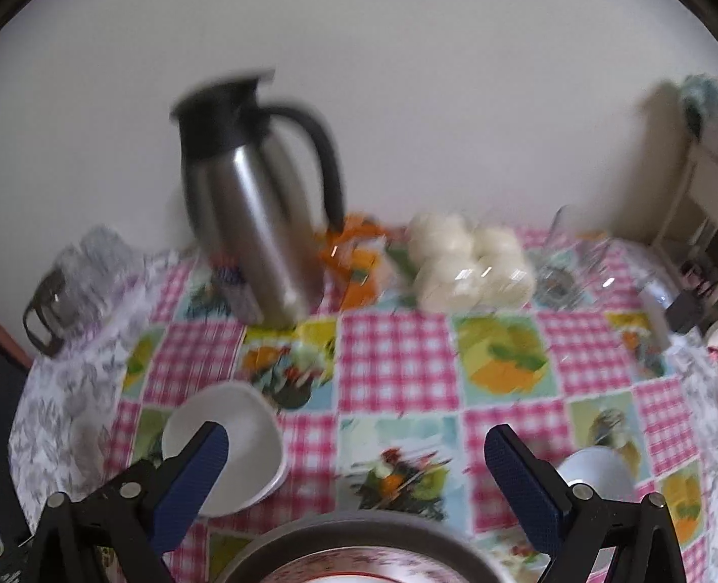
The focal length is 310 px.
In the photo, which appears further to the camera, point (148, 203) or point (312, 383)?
point (148, 203)

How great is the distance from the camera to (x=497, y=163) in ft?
1.367

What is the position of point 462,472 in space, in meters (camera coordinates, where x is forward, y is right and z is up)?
(0.234, 0.095, -0.160)

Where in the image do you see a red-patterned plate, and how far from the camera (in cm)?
(364, 579), 11.4 cm

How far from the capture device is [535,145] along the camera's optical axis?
1.274ft

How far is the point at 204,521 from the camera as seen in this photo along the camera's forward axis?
0.206 meters

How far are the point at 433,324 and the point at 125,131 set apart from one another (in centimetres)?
54.5

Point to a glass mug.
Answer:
(561, 261)

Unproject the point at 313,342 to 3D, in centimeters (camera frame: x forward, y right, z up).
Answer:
(34.4, -5.2, -5.7)

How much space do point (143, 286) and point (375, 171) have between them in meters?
0.420

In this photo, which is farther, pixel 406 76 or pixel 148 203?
pixel 148 203

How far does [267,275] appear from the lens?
0.985 feet

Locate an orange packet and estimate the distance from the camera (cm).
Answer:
(353, 261), 36.4 cm

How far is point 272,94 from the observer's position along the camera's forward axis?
34.8 cm

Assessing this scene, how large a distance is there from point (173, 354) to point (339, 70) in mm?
423

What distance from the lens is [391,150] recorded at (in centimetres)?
41.2

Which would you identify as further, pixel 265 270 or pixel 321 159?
pixel 265 270

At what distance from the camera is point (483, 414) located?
27.1 cm

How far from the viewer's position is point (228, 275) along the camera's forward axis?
0.291 meters

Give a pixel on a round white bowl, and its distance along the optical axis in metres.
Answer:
(596, 470), 0.184 metres

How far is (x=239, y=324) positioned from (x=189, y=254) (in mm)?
206

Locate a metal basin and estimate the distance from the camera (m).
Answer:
(363,526), 0.162 m
